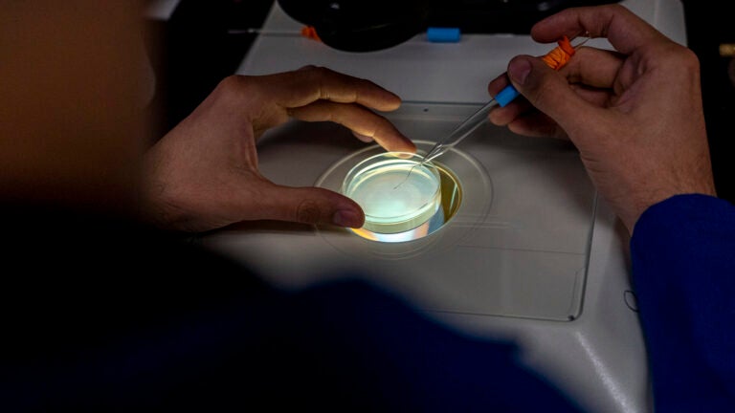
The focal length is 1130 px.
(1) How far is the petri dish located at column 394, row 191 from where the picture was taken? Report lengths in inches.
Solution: Its depth is about 25.7 inches.
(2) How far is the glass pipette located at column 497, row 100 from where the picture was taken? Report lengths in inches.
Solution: Its depth is about 25.5 inches.
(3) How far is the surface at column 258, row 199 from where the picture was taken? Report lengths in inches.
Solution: Its depth is about 24.5 inches.
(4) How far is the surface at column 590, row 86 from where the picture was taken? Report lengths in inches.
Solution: Its depth is about 26.8 inches.
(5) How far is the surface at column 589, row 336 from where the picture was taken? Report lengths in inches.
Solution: Its depth is about 22.7 inches.
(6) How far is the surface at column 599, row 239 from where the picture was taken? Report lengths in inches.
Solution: Its depth is about 24.1 inches.
